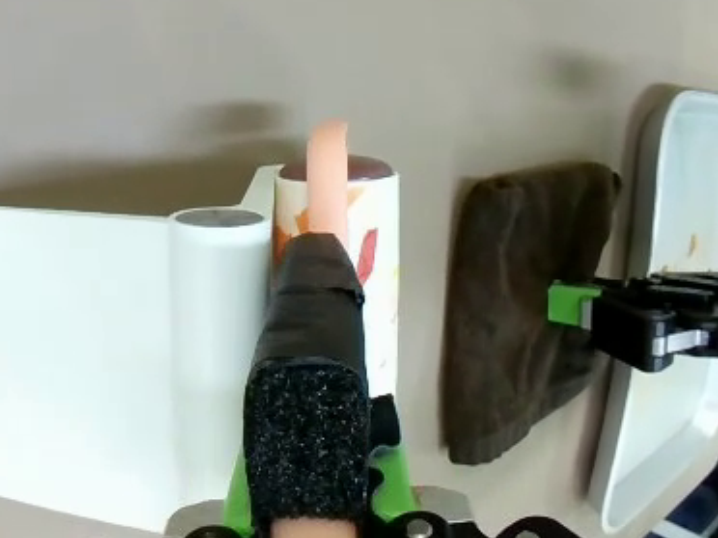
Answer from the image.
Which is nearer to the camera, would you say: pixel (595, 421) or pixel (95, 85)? pixel (95, 85)
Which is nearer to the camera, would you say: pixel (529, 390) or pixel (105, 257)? pixel (105, 257)
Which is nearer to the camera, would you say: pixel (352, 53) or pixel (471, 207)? pixel (352, 53)
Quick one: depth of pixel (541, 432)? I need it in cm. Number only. 47.0
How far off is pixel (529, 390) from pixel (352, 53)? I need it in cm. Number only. 23.1
